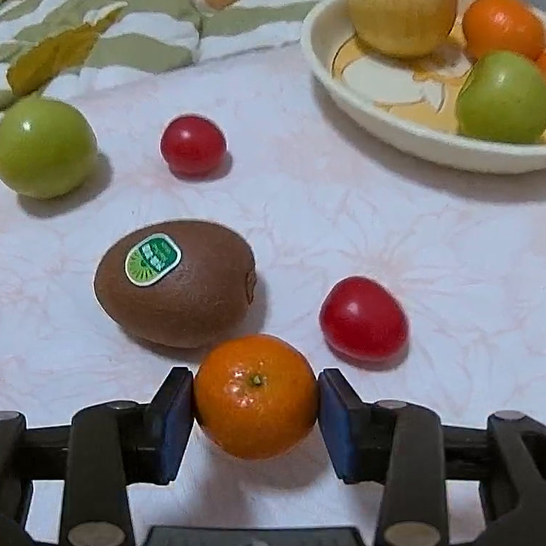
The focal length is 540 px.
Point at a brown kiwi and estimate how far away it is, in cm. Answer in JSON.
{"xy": [174, 282], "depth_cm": 18.9}
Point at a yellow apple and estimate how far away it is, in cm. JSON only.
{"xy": [402, 0], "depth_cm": 28.8}
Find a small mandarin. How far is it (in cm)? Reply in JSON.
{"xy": [254, 394], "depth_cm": 12.9}
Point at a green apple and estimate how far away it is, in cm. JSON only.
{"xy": [44, 157], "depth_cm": 24.6}
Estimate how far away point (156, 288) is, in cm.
18.9
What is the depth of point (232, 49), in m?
0.715
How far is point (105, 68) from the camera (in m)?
0.599
